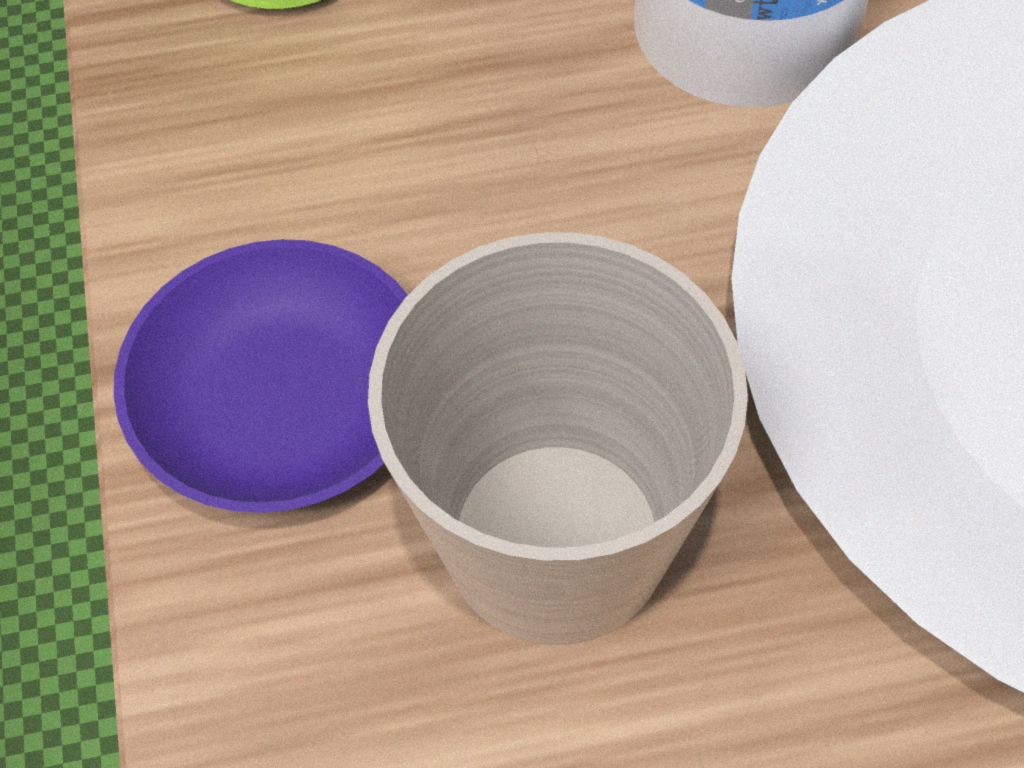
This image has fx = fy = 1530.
I'm wondering how far the spot at pixel (355, 271) is from the cup at (557, 425). Give it in mm.

approx. 78 mm

What's the distance to the cup at (557, 425) from the camera position, in mm?

approx. 425 mm

Tell me the distance from the viewpoint to the spot at pixel (355, 271). Give it in mm.

approx. 450 mm

How far back from the lens is the bowl at (257, 375), in mm?

approx. 447 mm

Is the camera closer to the spot at pixel (986, 463) than to the spot at pixel (604, 61)? Answer yes or no.

yes

Nearer to camera: the spot at pixel (498, 148), or the spot at pixel (652, 575)?

the spot at pixel (652, 575)

depth from camera for the spot at pixel (1018, 428)
Give it in mm.

approx. 433 mm

Compute the norm of the vector from the bowl at (257, 375) to the spot at pixel (604, 61). Give it in mm.

approx. 161 mm

